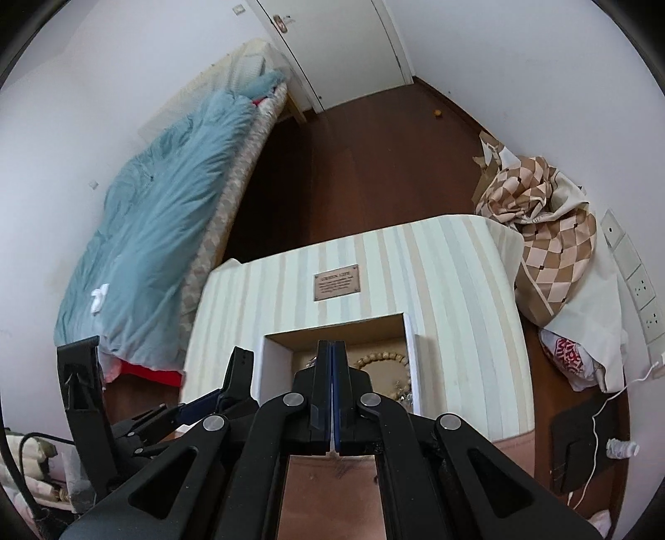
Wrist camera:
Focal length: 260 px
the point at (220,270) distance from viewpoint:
0.552 meters
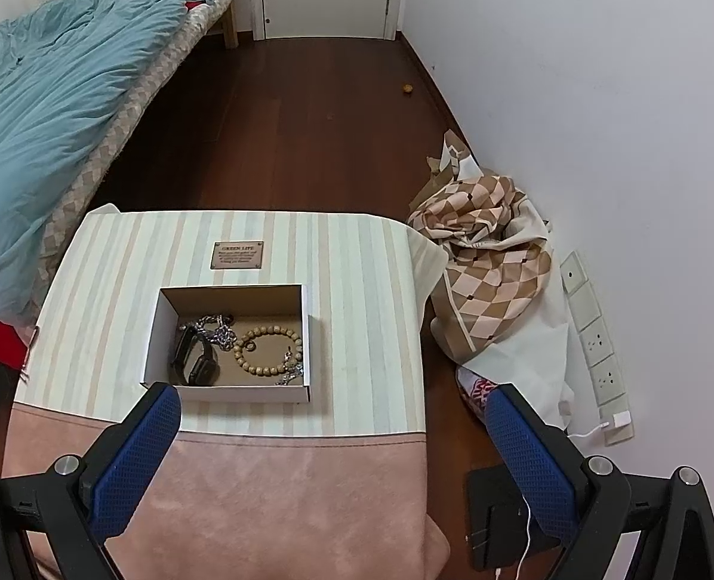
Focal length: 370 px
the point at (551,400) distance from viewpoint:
0.672 meters
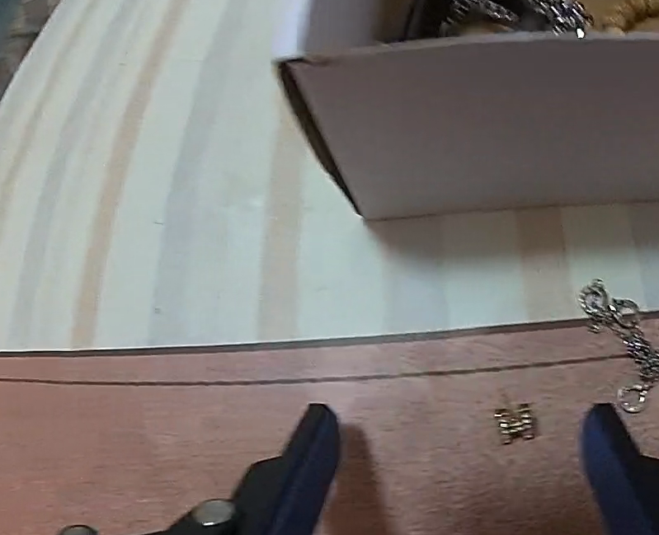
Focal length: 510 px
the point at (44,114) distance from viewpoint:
0.246 meters
